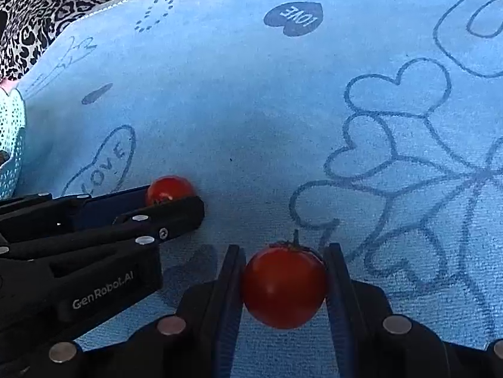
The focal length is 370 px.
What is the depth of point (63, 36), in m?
0.49
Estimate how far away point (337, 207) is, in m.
0.18
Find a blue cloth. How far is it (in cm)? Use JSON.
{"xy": [447, 114], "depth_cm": 21.2}
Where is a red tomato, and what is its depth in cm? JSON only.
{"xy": [285, 280], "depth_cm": 10.8}
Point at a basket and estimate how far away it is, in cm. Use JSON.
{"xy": [4, 111], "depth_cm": 29.5}
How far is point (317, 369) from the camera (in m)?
0.13
